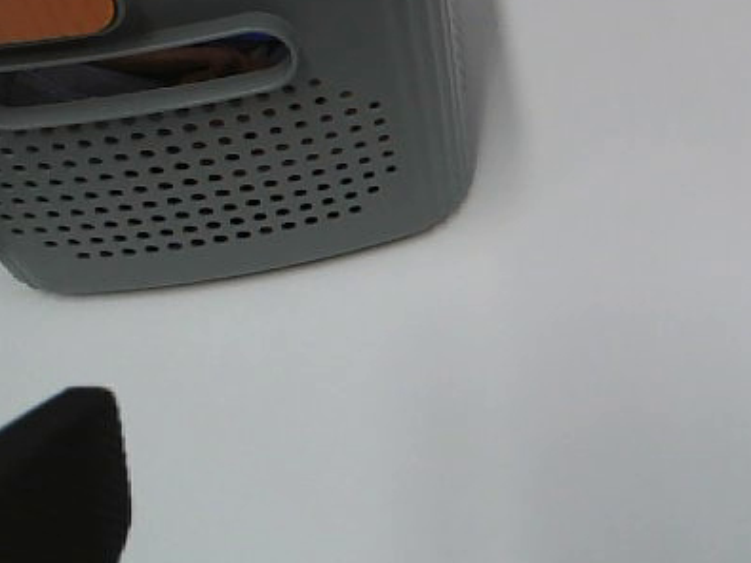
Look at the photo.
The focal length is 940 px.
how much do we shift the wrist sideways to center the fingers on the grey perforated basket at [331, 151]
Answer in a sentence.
The side offset from the fingertips to the grey perforated basket works out to 6.5 cm left.
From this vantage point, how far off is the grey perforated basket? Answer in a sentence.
From the lens, the grey perforated basket is about 39.8 cm away.
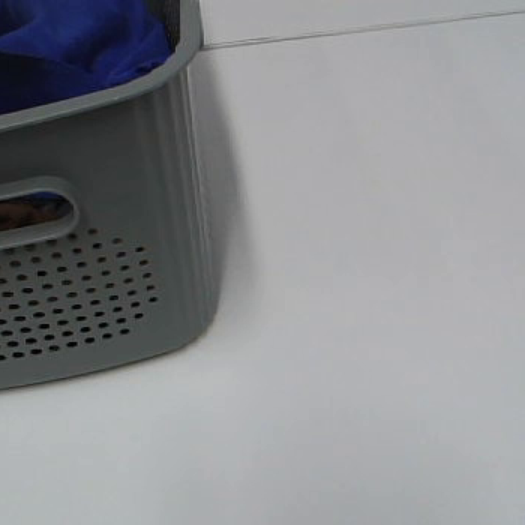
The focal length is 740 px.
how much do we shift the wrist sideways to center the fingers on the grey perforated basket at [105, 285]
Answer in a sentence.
The side offset from the fingertips to the grey perforated basket works out to 6.5 cm left.
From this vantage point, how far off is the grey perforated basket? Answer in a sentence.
From the lens, the grey perforated basket is about 39.5 cm away.
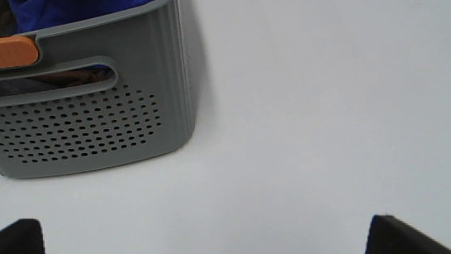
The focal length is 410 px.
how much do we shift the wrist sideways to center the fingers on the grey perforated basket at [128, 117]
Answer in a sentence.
The side offset from the fingertips to the grey perforated basket works out to 7.0 cm left.
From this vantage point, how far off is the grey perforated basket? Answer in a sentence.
From the lens, the grey perforated basket is about 39.5 cm away.
